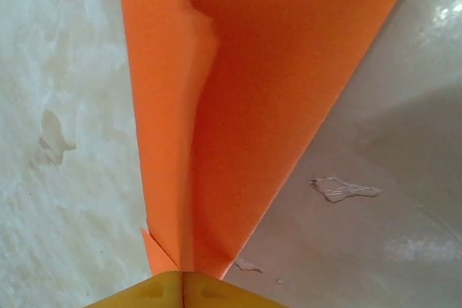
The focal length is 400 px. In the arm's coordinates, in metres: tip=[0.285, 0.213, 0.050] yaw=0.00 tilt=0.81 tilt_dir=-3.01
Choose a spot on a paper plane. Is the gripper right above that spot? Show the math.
Paper plane: pixel (258, 78)
Spot straight below the gripper: (280, 210)
Offset right in the image: about -0.009 m
Offset up in the image: about 0.041 m
Image right, in the arm's axes = (cos(yaw), sin(yaw)) = (cos(0.00), sin(0.00)) = (1.000, 0.000)
Image up, in the arm's axes = (-sin(yaw), cos(yaw)) = (0.000, 1.000)
Move = offset right * image right + offset up * image up = -0.009 * (1.000, 0.000) + 0.041 * (0.000, 1.000) = (-0.009, 0.041) m
New position = tip + move = (0.285, 0.213) + (-0.009, 0.041) = (0.276, 0.254) m
Length of the move = sqrt((-0.009)^2 + 0.041^2) = 0.042 m
Lined up (within 0.02 m)? 0.042 >= 0.02, so no
